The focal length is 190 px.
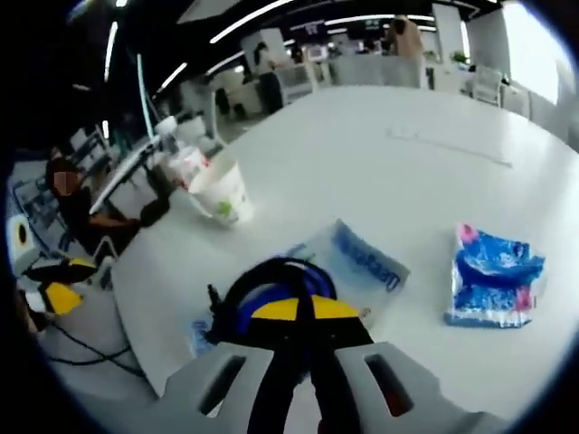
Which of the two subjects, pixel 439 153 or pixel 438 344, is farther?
pixel 439 153

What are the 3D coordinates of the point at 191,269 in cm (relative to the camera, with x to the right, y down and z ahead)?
(-14.7, 8.0, 22.8)

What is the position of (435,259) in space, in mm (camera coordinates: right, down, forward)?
(138, 47, 152)

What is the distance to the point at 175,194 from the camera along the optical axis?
41.4cm

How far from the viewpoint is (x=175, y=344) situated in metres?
0.151

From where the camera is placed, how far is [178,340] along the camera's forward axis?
154 mm

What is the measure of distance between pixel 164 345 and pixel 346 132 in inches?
19.54

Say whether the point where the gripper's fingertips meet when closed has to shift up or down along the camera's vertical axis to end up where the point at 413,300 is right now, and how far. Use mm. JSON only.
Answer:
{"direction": "down", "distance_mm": 23}

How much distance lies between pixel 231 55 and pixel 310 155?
4.409m

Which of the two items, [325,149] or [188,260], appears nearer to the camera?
[188,260]

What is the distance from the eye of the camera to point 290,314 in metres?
0.083

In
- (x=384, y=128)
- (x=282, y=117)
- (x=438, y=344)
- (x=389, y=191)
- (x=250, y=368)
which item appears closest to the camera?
(x=250, y=368)

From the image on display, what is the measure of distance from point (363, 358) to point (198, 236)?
28.7 centimetres

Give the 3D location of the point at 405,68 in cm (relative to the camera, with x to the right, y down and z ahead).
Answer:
(130.3, -174.4, 155.2)

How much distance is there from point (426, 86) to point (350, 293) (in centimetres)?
289.3

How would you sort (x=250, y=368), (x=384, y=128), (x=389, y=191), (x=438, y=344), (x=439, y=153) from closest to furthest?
1. (x=250, y=368)
2. (x=438, y=344)
3. (x=389, y=191)
4. (x=439, y=153)
5. (x=384, y=128)

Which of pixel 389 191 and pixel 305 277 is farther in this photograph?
pixel 389 191

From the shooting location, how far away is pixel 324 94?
73.3cm

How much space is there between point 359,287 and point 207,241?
21.6cm

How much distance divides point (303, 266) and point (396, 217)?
0.400 feet

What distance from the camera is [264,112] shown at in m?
3.302

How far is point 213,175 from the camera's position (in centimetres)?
24.6

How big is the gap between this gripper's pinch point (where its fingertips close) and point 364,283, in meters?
0.053

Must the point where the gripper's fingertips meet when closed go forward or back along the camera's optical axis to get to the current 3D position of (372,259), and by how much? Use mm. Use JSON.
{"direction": "forward", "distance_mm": 29}

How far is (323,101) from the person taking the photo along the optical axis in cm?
63.6

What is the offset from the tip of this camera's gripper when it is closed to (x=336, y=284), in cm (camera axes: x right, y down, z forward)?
(2.4, 0.9, 3.4)

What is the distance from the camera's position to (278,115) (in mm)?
632
